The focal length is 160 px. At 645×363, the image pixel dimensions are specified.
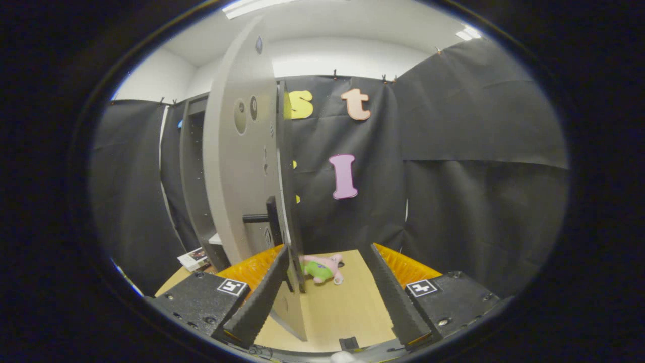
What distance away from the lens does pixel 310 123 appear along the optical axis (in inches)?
40.32

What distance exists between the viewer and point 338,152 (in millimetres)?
1063

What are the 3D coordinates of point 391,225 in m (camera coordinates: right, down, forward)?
(0.495, 0.328, 1.182)

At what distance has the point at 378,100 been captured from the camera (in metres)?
1.037

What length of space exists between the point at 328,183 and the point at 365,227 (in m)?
0.462

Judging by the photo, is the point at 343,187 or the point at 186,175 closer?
the point at 186,175

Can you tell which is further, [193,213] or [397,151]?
[397,151]

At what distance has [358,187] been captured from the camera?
1.111m

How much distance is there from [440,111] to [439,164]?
1.119 ft

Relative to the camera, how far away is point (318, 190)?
1085 millimetres

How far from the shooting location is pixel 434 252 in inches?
31.23

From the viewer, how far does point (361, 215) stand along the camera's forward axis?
3.776 ft

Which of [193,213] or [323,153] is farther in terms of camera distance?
[323,153]

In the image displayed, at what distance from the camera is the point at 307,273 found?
2.352ft

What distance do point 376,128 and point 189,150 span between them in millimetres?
1108

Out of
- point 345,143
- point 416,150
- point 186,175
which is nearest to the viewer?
point 186,175

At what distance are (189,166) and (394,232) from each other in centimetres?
137.3

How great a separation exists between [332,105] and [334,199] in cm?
75.6

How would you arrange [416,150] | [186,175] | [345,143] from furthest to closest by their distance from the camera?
[345,143]
[416,150]
[186,175]

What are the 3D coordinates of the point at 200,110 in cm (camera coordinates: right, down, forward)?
(-45.4, -31.9, 39.5)

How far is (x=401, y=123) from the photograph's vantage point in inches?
40.63

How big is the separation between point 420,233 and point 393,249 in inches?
14.67

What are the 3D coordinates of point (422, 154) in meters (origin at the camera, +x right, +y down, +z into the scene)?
(0.585, -0.241, 0.882)
